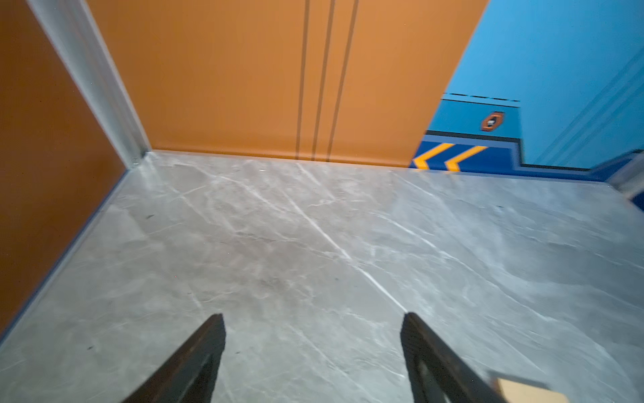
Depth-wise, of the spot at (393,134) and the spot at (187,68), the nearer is the spot at (187,68).
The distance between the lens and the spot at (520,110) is 46.8 cm.
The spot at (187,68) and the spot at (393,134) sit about 41.5 cm from each other.
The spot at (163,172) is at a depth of 43.0 cm.
